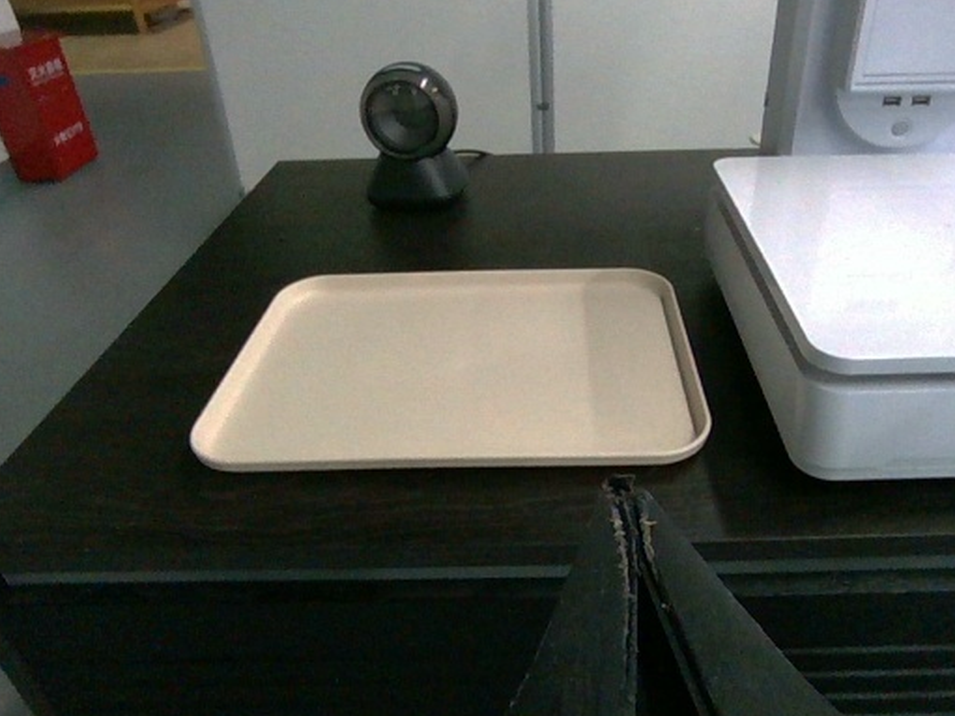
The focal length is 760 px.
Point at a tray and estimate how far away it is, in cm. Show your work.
Location: (490, 367)
Endpoints: (227, 373), (694, 365)
Size in the image = √((694 - 227)² + (373 - 365)²) = 467 px
True size ≈ 30.3 cm
Distance = focal length × true size / size in the image = 760 × 30.3 / 467 = 49.3 cm
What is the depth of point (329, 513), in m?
0.399
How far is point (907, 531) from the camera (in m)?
0.372
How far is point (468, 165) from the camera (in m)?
0.841
